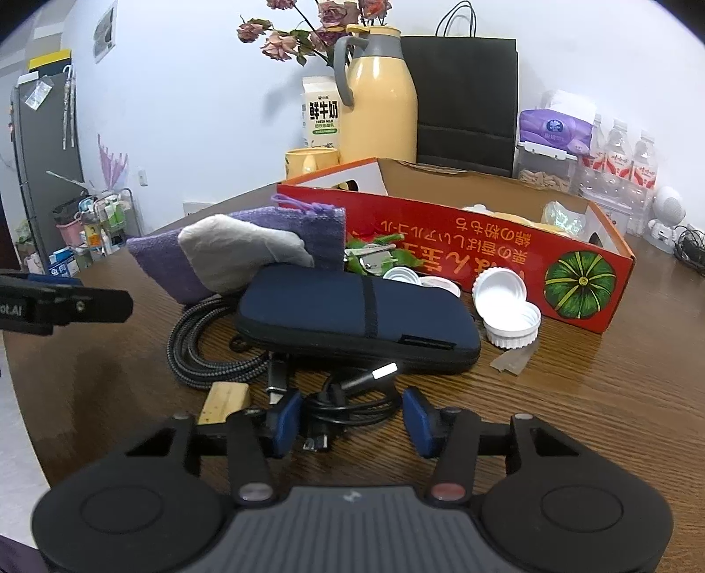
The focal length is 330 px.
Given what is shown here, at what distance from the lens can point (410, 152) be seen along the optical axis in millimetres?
509

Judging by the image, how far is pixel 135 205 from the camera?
143.0cm

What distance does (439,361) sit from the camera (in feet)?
0.573

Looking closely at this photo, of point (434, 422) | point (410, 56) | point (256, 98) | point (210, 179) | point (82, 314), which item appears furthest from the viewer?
point (210, 179)

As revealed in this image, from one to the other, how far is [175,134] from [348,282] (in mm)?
1328

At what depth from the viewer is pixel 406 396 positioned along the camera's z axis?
123mm

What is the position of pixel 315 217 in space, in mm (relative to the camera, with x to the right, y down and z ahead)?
(-22, -58, 181)

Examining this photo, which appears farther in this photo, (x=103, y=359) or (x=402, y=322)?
(x=103, y=359)

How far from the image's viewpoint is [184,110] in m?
0.953

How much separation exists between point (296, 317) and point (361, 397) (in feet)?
0.177

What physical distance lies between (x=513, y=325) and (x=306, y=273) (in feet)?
0.445

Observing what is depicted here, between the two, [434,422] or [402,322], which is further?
[402,322]

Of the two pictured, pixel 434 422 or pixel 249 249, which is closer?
pixel 434 422

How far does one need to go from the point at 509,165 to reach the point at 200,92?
1.057 m

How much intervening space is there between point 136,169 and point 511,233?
1.769m

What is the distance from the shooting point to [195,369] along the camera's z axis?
18.2cm

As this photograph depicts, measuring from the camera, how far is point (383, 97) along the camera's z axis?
0.437m

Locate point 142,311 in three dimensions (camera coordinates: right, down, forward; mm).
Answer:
(-191, -6, 253)

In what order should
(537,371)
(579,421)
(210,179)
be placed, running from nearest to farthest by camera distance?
(579,421) → (537,371) → (210,179)

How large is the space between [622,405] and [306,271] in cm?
22.7

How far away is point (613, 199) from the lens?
17.22 inches

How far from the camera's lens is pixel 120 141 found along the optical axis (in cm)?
125.3

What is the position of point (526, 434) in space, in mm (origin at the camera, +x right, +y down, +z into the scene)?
(47, 32, 76)
